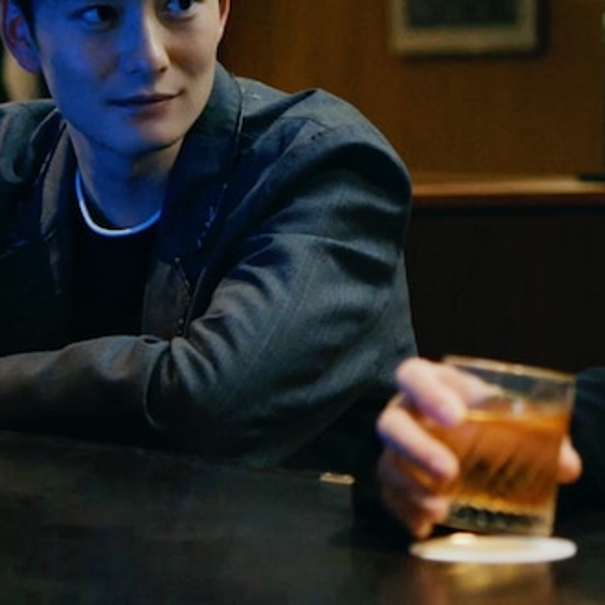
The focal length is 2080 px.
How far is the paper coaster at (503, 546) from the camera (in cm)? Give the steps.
Edges: (411, 548), (577, 548)
Real span ≈ 8.9 cm
Apparent span = 577 - 411 = 166 px
Depth = focal length × real span / apparent span = 2080 × 8.9 / 166 = 111.5 cm
